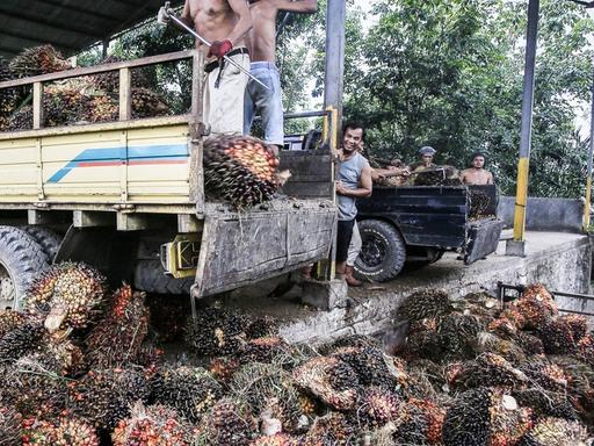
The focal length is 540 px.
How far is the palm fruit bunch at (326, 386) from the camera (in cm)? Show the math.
Endpoints: (294, 368), (354, 407)
Real span ≈ 40.1 cm
Span in the image = sqrt((354 - 294)^2 + (407 - 368)^2) = 72 px
Depth = focal length * real span / span in the image = 540 * 40.1 / 72 = 300.8 cm
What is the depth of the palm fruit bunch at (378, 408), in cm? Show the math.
Endpoints: (356, 406), (401, 406)
Real span ≈ 23.7 cm
Span in the image = 401 - 356 = 45 px
Depth = focal length * real span / span in the image = 540 * 23.7 / 45 = 284.4 cm
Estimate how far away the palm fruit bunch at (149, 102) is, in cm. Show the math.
Endpoints: (131, 112), (172, 111)
Real span ≈ 29.4 cm
Span in the image = sqrt((172 - 131)^2 + (112 - 111)^2) = 41 px
Depth = focal length * real span / span in the image = 540 * 29.4 / 41 = 387.2 cm
